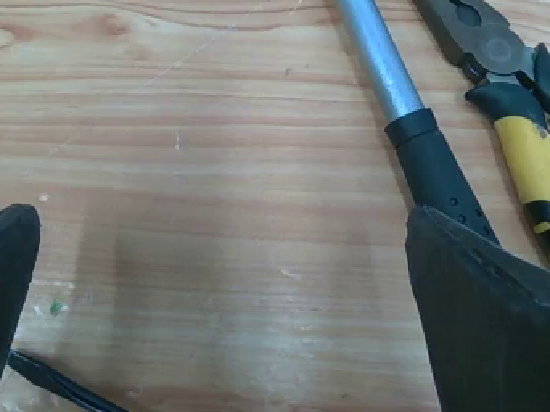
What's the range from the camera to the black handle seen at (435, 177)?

18.1 cm

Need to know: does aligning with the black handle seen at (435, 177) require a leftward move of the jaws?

no

